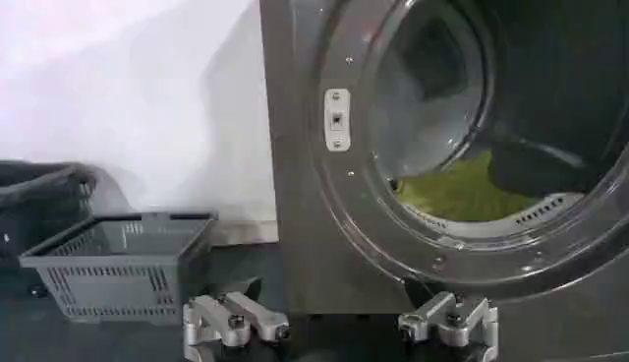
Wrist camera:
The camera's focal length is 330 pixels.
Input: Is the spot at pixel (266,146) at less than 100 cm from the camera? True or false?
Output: True.
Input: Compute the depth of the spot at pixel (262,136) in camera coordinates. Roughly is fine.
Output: About 74 cm.
